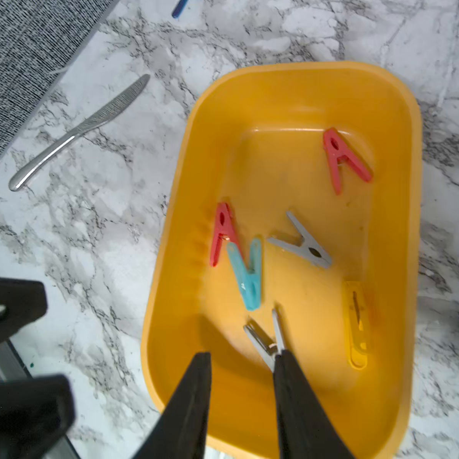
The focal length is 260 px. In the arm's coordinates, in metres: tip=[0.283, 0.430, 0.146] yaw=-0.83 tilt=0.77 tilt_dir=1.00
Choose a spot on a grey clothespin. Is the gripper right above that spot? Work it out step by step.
Grey clothespin: pixel (309, 249)
Going straight down, the gripper lands at: (280, 332)
Error right in the picture ≈ 0.026 m
Error up in the picture ≈ 0.063 m
Picture right, in the arm's axes = (cos(yaw), sin(yaw)) = (cos(-0.83), sin(-0.83)) = (0.675, -0.738)
Picture up, in the arm's axes = (-sin(yaw), cos(yaw)) = (0.738, 0.675)
Move = error right × picture right + error up × picture up = 0.026 × (0.675, -0.738) + 0.063 × (0.738, 0.675) = (0.064, 0.023) m
New position = tip + move = (0.283, 0.430) + (0.064, 0.023) = (0.347, 0.453) m
Length of the move = √(0.064² + 0.023²) = 0.068 m
Lined up (within 0.02 m)? 0.068 ≥ 0.02, so no
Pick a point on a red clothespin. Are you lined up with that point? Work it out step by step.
Red clothespin: pixel (339, 153)
Going straight down, the gripper lands at: (280, 332)
Error right in the picture ≈ 0.057 m
Error up in the picture ≈ 0.138 m
Picture right, in the arm's axes = (cos(yaw), sin(yaw)) = (cos(-0.83), sin(-0.83)) = (0.675, -0.738)
Picture up, in the arm's axes = (-sin(yaw), cos(yaw)) = (0.738, 0.675)
Move = error right × picture right + error up × picture up = 0.057 × (0.675, -0.738) + 0.138 × (0.738, 0.675) = (0.140, 0.051) m
New position = tip + move = (0.283, 0.430) + (0.140, 0.051) = (0.423, 0.481) m
Length of the move = √(0.140² + 0.051²) = 0.149 m
Lined up (within 0.02 m)? 0.149 ≥ 0.02, so no
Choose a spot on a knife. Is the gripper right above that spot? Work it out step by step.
Knife: pixel (120, 102)
Going straight down, the gripper lands at: (280, 332)
Error right in the picture ≈ -0.190 m
Error up in the picture ≈ 0.244 m
Picture right, in the arm's axes = (cos(yaw), sin(yaw)) = (cos(-0.83), sin(-0.83)) = (0.675, -0.738)
Picture up, in the arm's axes = (-sin(yaw), cos(yaw)) = (0.738, 0.675)
Move = error right × picture right + error up × picture up = -0.190 × (0.675, -0.738) + 0.244 × (0.738, 0.675) = (0.052, 0.305) m
New position = tip + move = (0.283, 0.430) + (0.052, 0.305) = (0.335, 0.735) m
Length of the move = √(0.052² + 0.305²) = 0.309 m
Lined up (within 0.02 m)? 0.309 ≥ 0.02, so no
